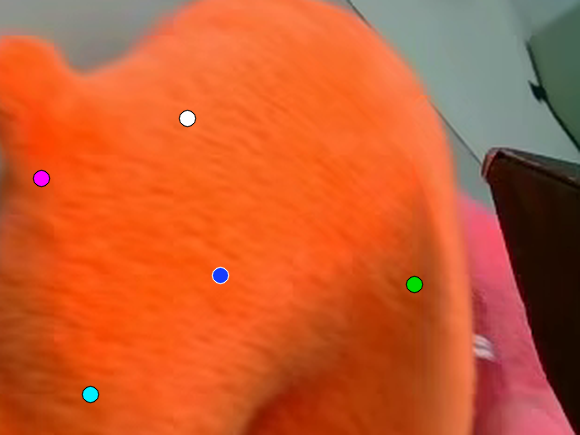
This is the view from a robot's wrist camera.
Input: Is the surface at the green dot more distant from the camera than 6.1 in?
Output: No
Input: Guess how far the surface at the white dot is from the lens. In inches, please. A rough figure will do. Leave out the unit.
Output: 4
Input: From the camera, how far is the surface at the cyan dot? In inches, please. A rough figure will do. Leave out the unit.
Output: 3
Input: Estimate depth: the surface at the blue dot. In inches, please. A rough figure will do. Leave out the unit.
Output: 3
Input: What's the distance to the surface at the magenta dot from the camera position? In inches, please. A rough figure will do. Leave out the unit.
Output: 3
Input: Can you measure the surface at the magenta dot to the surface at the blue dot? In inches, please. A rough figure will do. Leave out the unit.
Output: 1
